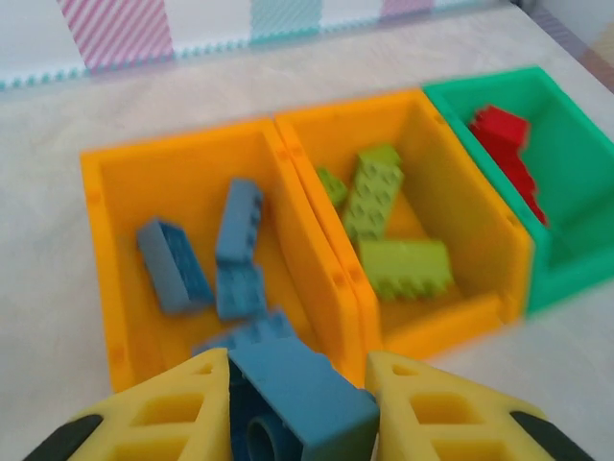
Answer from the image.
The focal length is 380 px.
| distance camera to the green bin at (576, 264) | 266 mm |
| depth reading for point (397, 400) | 67 mm |
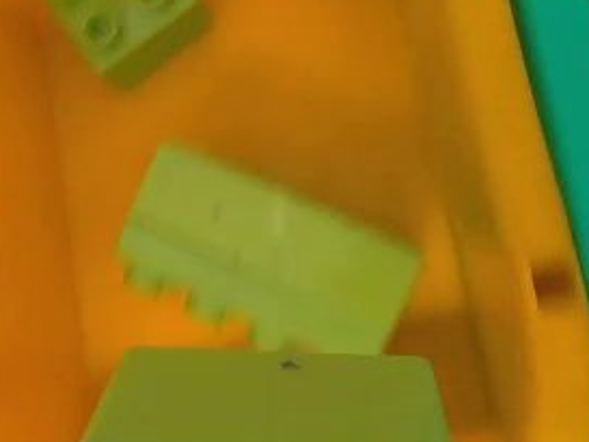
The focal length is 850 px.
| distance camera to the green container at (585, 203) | 136 mm |
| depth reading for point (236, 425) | 77 mm |
